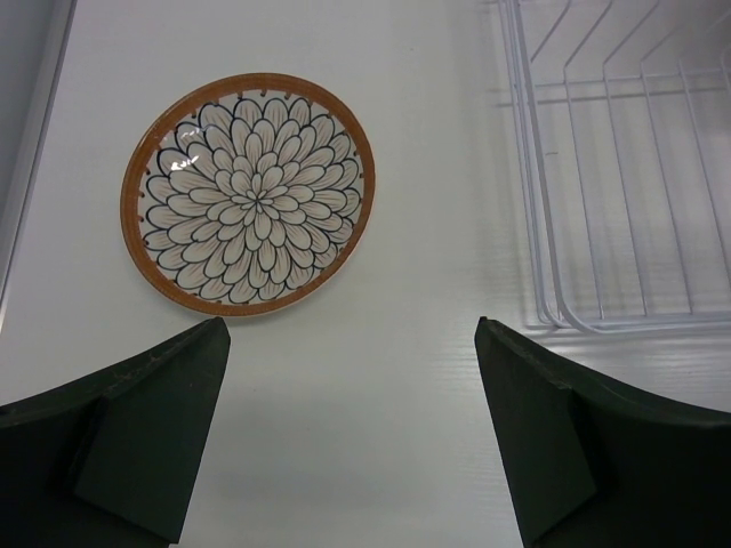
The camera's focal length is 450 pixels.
The 3D distance between the petal plate at x=248, y=193 and the spot at x=187, y=417 comes to 283 millimeters.
Along the camera's viewing axis, the petal plate at x=248, y=193 is 373 millimeters out.
From where the picture was taken, the spot at x=296, y=75 is about 409 millimeters away.
Going straight from the spot at x=343, y=283 to the spot at x=55, y=340 covers 242 millimeters.
In this image, the depth of the spot at x=672, y=39 is roughly 385 millimeters.
The spot at x=608, y=437 sits 68 millimeters from the camera.
